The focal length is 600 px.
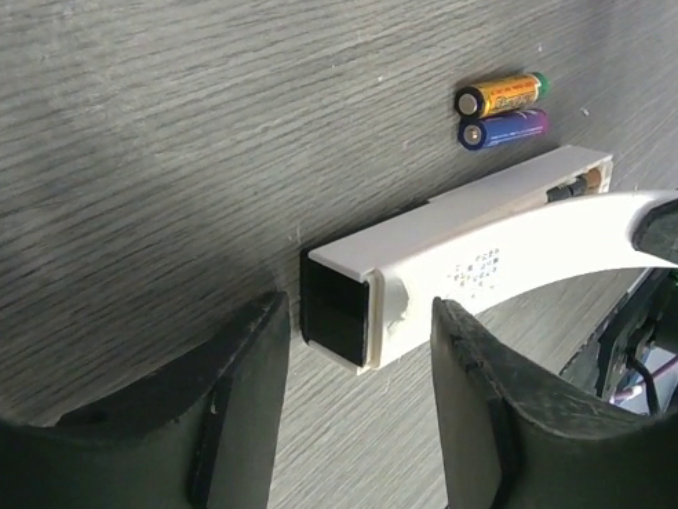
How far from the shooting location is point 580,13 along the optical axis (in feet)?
0.724

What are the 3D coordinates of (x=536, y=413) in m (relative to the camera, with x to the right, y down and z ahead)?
(0.024, 0.019, 0.072)

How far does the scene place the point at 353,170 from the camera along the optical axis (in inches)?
6.17

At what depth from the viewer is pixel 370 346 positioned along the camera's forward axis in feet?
0.474

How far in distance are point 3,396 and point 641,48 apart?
0.980 ft

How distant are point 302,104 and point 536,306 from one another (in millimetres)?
199

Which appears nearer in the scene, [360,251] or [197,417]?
[197,417]

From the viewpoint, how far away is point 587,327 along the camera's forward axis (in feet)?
1.242

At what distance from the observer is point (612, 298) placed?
1.317 ft

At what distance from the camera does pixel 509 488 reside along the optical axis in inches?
2.67

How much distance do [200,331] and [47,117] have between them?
0.059m

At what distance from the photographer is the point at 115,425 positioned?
0.069m

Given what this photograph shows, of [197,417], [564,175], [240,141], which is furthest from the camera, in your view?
[564,175]

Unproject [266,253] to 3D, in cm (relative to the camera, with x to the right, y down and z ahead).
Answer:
(-1.7, 0.0, 14.4)

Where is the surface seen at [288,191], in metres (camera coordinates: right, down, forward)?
(-0.012, -0.015, 0.143)

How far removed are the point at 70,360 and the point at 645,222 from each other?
0.176m

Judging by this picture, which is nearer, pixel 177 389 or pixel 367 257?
pixel 177 389

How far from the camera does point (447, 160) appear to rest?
188mm

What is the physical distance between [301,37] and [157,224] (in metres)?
0.050

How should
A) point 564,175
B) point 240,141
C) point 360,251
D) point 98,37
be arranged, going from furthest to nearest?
1. point 564,175
2. point 360,251
3. point 240,141
4. point 98,37

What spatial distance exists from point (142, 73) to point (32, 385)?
0.061 m

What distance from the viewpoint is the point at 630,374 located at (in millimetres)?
465

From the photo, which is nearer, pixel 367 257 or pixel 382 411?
pixel 367 257
